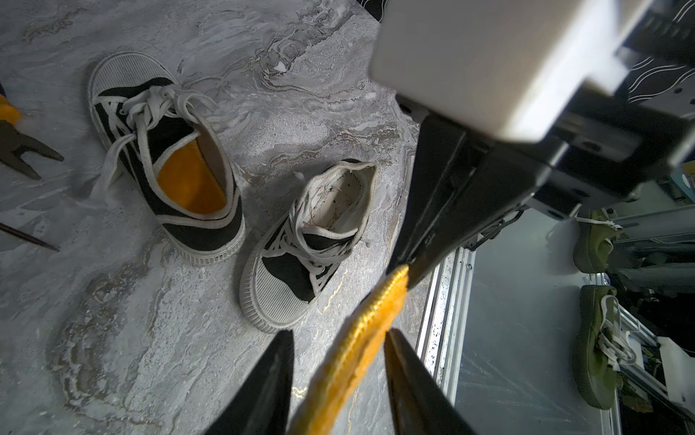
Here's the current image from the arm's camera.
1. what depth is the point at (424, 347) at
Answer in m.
0.380
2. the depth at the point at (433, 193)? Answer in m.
0.125
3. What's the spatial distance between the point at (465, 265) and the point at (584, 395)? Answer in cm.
36.0
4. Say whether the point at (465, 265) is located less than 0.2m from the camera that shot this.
No
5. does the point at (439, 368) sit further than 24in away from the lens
No
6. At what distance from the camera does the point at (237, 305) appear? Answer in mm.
285
